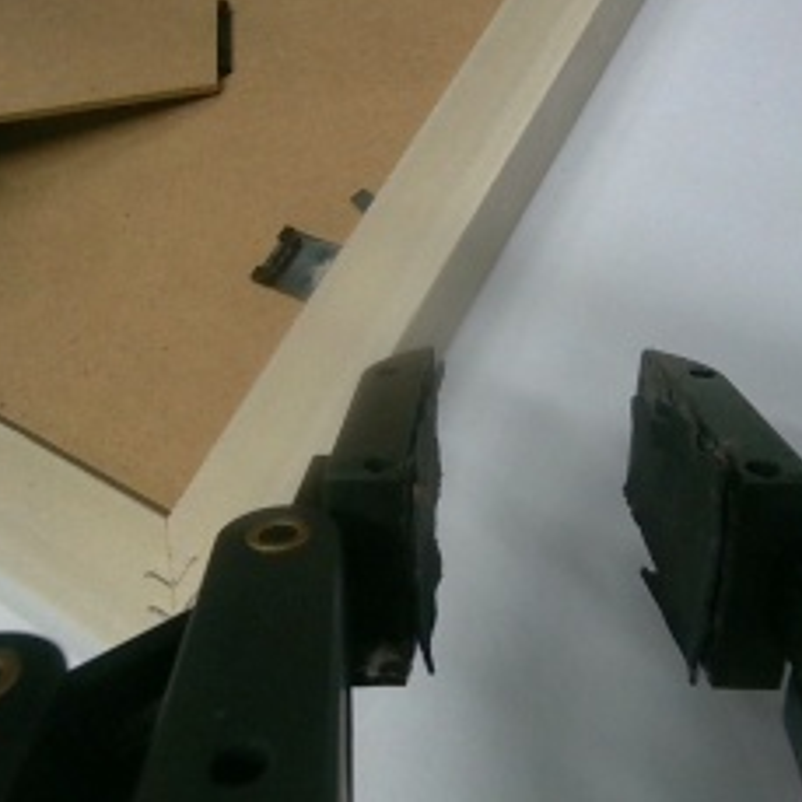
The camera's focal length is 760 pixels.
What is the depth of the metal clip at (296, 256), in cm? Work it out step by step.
Actual size ≈ 1.3 cm
Edge pixels: (281, 288), (308, 234)
Size in the image = sqrt((308 - 281)^2 + (288 - 234)^2) = 60 px
Distance from the camera = focal length * actual size / size in the image = 760 * 1.3 / 60 = 16.5 cm
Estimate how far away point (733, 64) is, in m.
0.176
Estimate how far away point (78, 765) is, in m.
0.055
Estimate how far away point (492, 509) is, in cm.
14.2
